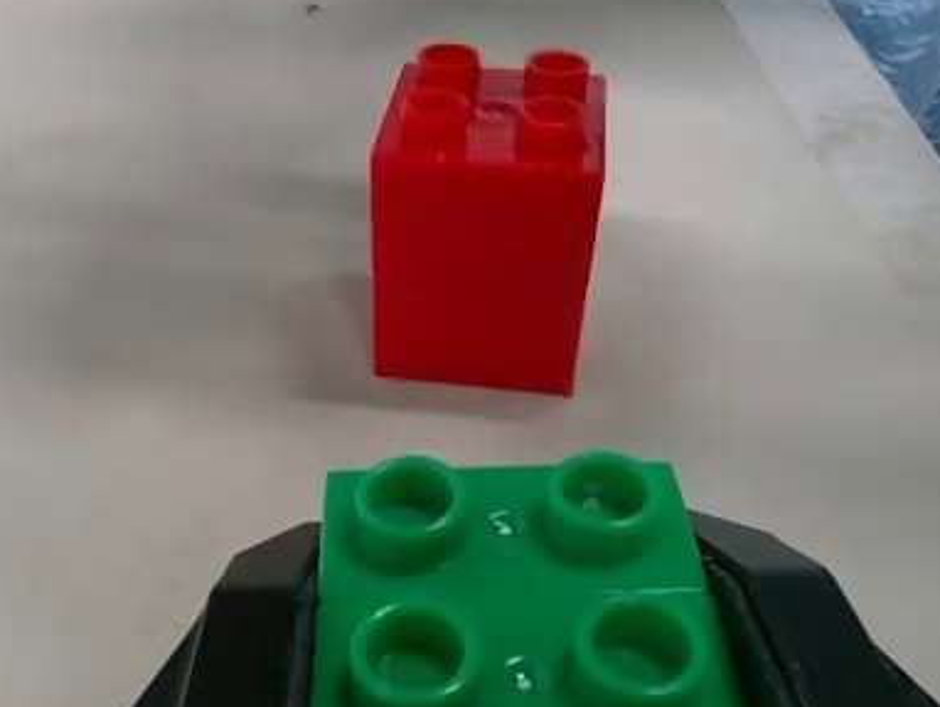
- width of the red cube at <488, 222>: 3.1 centimeters
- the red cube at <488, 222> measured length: 4.8 centimeters
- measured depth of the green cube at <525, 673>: 7.2 centimeters
